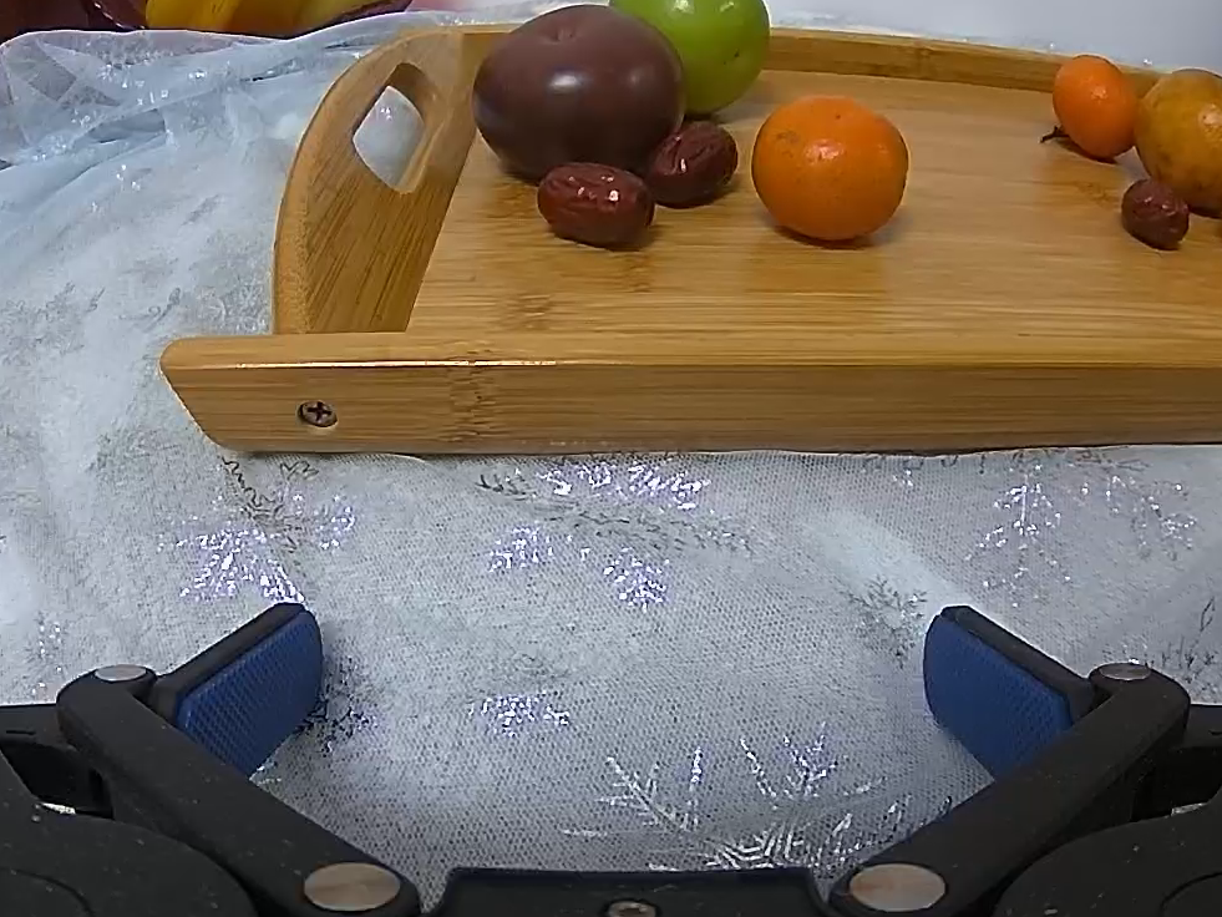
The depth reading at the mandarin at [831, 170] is 9.1in.
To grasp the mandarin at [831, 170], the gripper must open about 1.7in.
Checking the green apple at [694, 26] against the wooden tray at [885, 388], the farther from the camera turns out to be the green apple.
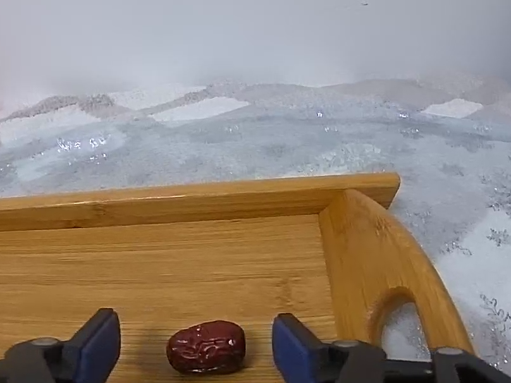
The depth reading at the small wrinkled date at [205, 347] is 6.3in.
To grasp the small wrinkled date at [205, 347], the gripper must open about 0.8in.
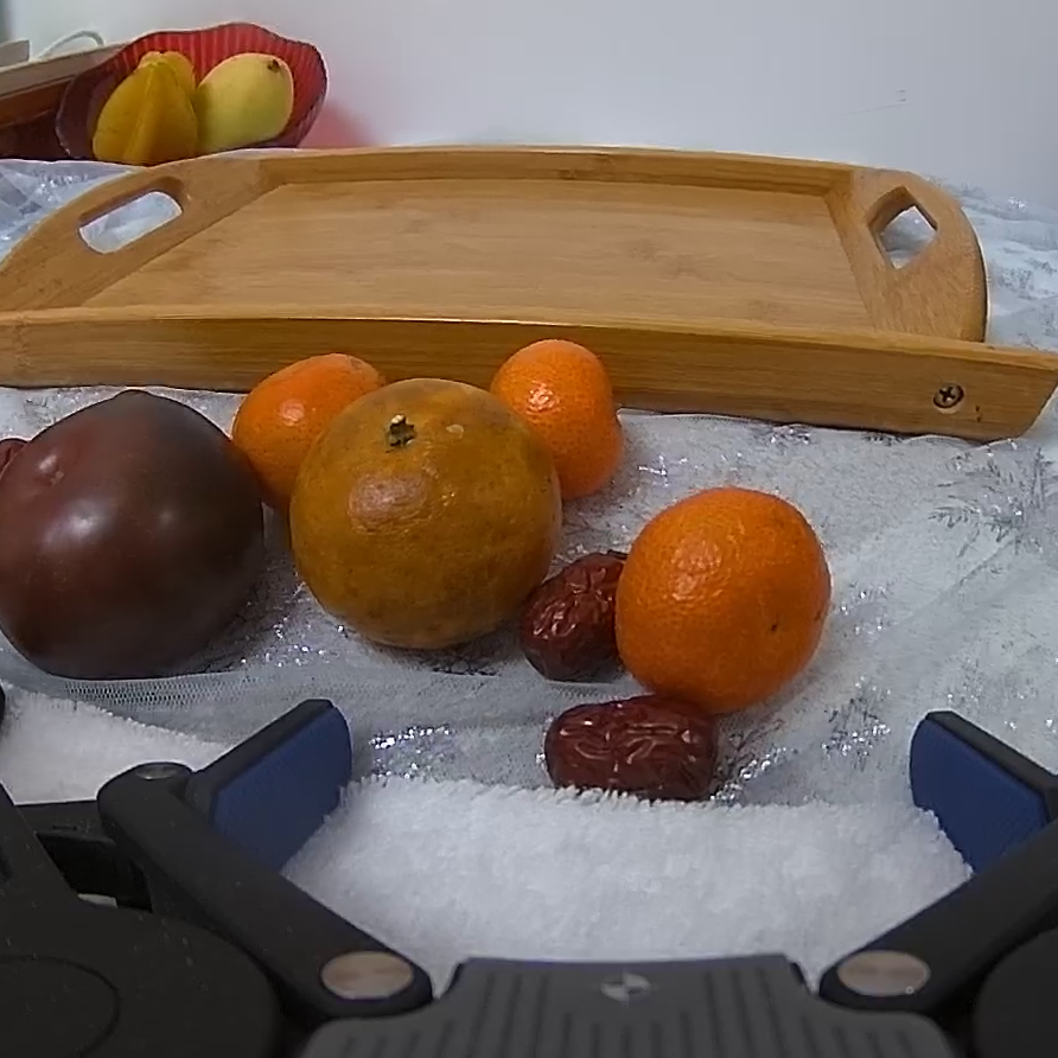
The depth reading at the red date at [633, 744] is 5.4in.
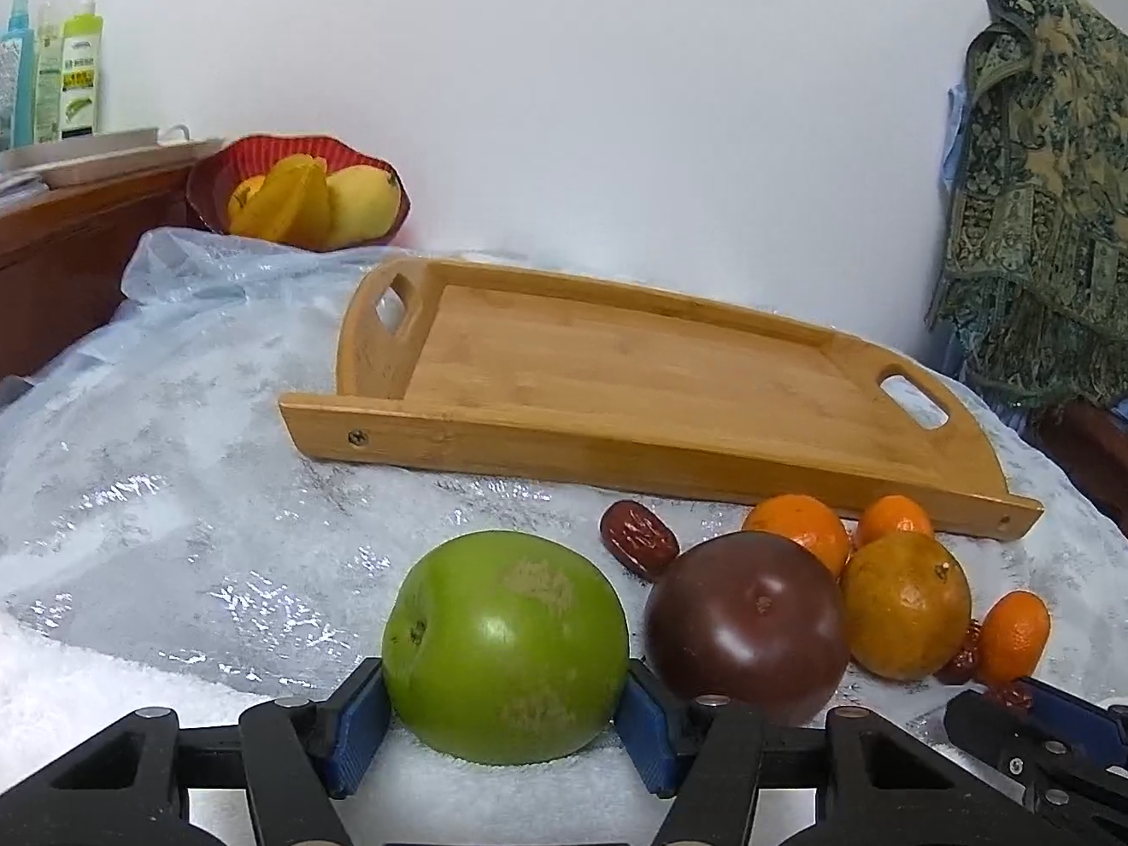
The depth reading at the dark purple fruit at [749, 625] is 6.3in.
